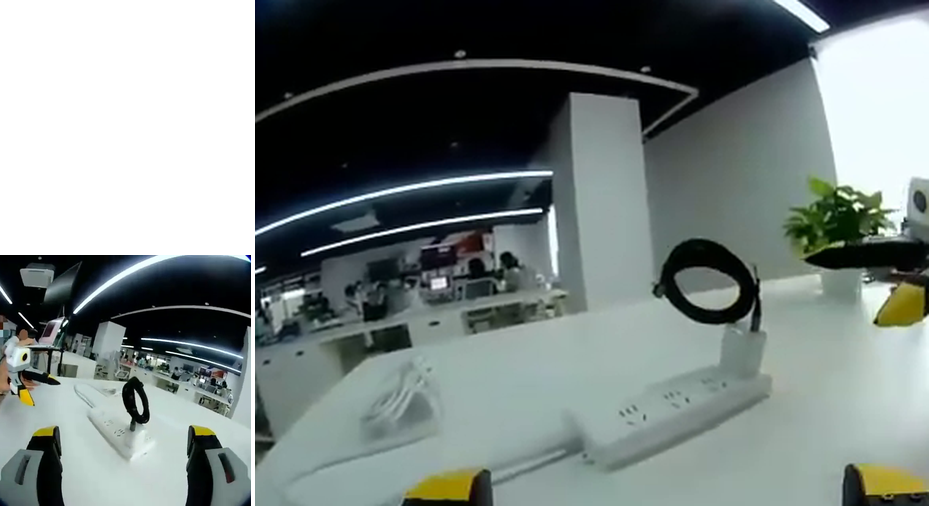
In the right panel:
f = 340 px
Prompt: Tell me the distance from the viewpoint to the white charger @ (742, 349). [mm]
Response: Around 288mm

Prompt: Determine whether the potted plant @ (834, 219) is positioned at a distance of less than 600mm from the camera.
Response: Nope

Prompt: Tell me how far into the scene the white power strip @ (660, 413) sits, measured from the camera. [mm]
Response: Around 244mm

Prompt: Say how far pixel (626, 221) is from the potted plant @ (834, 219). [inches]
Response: Around 99.3in

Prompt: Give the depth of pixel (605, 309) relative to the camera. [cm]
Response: Around 106.1cm

